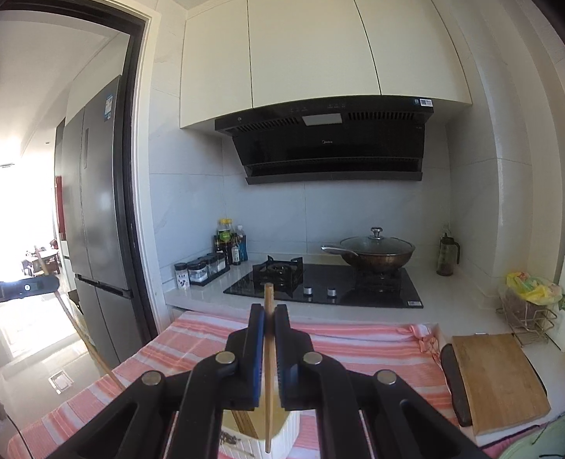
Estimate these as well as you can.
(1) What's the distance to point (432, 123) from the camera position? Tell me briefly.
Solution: 96.1 centimetres, roughly.
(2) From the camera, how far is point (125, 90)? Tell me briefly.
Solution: Around 73.6 centimetres.
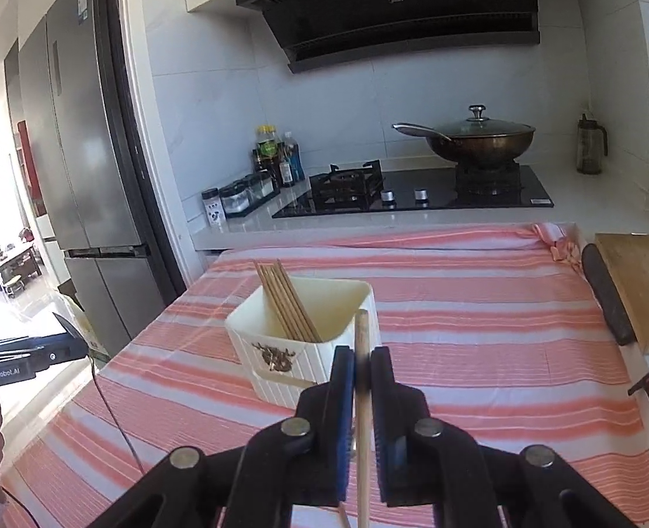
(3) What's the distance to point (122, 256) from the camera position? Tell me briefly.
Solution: 119.7 centimetres, roughly.
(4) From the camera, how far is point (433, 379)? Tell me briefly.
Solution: Around 43.4 centimetres.
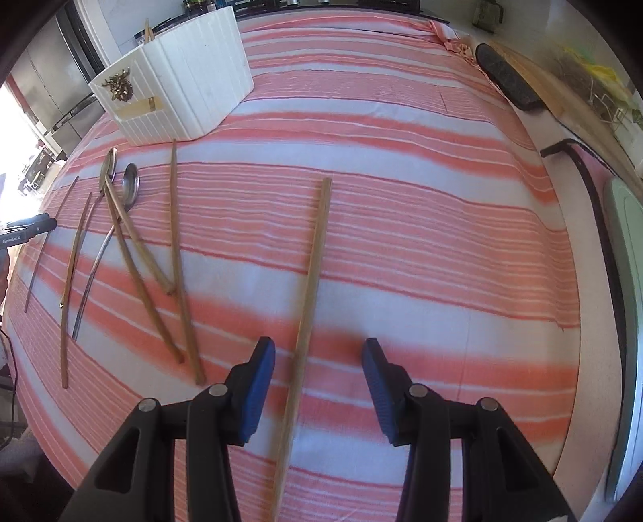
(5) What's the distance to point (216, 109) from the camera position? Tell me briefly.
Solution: 19.6 centimetres, roughly.
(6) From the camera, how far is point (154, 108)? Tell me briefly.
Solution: Around 16.1 centimetres.
